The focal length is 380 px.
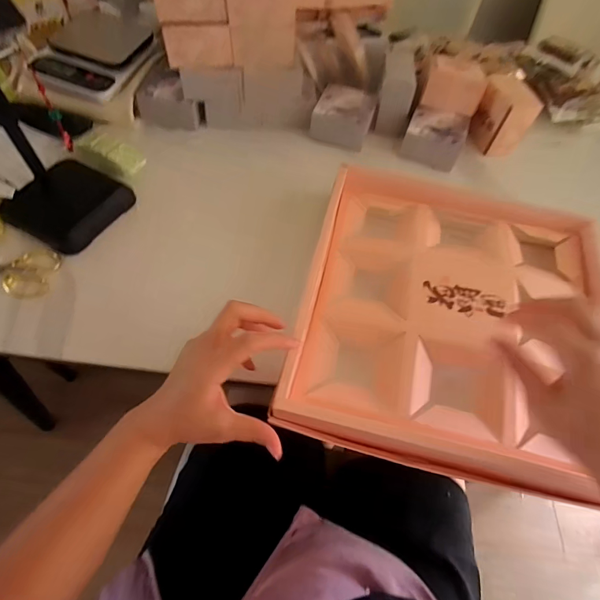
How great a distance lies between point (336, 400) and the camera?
0.356 metres

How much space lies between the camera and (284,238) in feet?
1.823

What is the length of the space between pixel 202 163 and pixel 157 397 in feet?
1.241

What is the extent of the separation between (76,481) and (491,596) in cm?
116.9

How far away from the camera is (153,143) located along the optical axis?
1.838 ft

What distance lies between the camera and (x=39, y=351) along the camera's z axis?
402 mm

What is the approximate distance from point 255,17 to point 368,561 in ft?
2.179

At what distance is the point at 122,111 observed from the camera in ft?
1.826

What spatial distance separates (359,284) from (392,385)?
0.116 m

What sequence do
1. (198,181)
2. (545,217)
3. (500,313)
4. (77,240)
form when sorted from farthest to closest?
(198,181)
(545,217)
(77,240)
(500,313)

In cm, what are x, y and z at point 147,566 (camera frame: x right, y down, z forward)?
(-18.1, 31.5, 44.9)

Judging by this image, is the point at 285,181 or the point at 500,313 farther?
the point at 285,181

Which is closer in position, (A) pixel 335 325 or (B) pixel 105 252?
(A) pixel 335 325

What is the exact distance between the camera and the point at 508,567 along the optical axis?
3.241 ft

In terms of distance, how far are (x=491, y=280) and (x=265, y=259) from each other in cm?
29.4

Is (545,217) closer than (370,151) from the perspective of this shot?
Yes

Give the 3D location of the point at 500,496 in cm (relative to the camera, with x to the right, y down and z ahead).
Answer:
(54.1, 53.1, 102.7)

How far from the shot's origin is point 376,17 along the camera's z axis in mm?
605

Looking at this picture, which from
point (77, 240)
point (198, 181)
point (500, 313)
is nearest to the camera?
point (500, 313)

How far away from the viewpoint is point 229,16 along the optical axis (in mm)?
469

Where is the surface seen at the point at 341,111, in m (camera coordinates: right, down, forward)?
(0.062, -0.279, 0.562)

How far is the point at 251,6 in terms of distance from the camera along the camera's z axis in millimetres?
457

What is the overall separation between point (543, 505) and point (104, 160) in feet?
3.852
